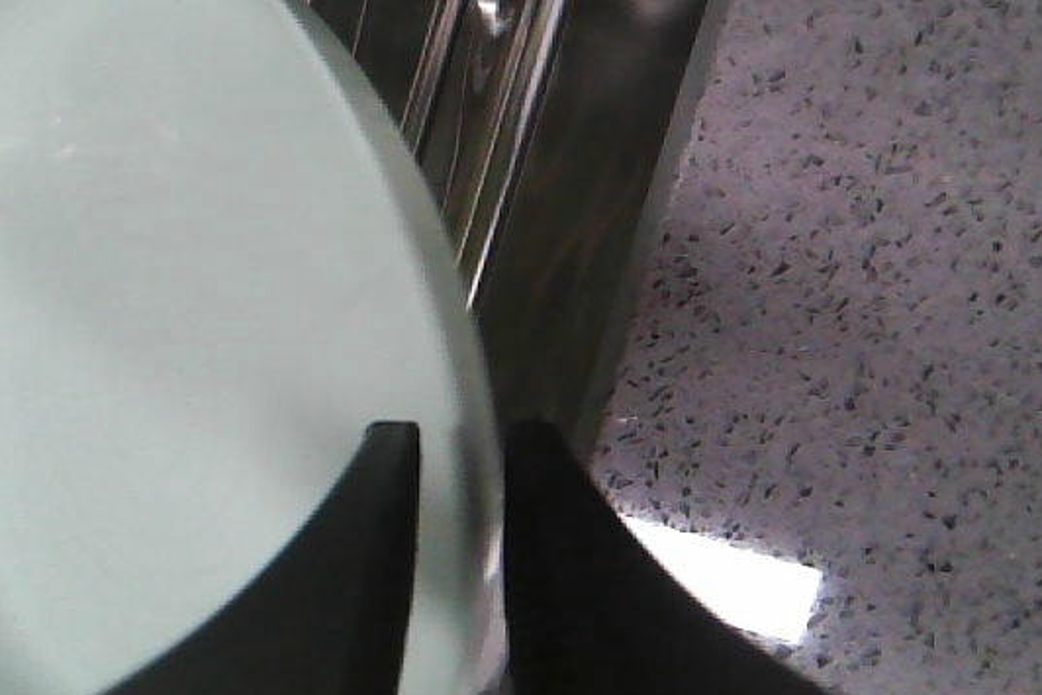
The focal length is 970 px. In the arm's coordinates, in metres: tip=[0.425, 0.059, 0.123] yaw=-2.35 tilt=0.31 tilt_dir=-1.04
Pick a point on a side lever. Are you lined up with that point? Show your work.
Side lever: at (292, 672)
Spot straight below the gripper: (468, 495)
Gap right in the image ≈ -0.017 m
Gap up in the image ≈ 0.006 m (measured parallel to the ground, though from here the point appears below the landing spot)
Image right, in the arm's axes = (cos(yaw), sin(yaw)) = (cos(-2.35), sin(-2.35)) = (-0.703, -0.711)
Image up, in the arm's axes = (-sin(yaw), cos(yaw)) = (0.711, -0.703)
Move = gap right × image right + gap up × image up = -0.017 × (-0.703, -0.711) + 0.006 × (0.711, -0.703) = (0.016, 0.008) m
Goal = tip + move = (0.425, 0.059) + (0.016, 0.008) = (0.441, 0.067) m
Length of the move = √(0.016² + 0.008²) = 0.018 m
Lined up (within 0.02 m)? 0.018 < 0.02, so yes
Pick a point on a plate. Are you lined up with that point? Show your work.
Plate: at (147, 273)
Spot straight below the gripper: (468, 495)
Gap right in the image ≈ -0.048 m
Gap up in the image ≈ 0.023 m
Image right, in the arm's axes = (cos(yaw), sin(yaw)) = (cos(-2.35), sin(-2.35)) = (-0.703, -0.711)
Image up, in the arm's axes = (-sin(yaw), cos(yaw)) = (0.711, -0.703)
Move = gap right × image right + gap up × image up = -0.048 × (-0.703, -0.711) + 0.023 × (0.711, -0.703) = (0.050, 0.018) m
Goal = tip + move = (0.425, 0.059) + (0.050, 0.018) = (0.475, 0.077) m
Length of the move = √(0.050² + 0.018²) = 0.053 m
Lined up (within 0.02 m)? 0.053 ≥ 0.02, so no
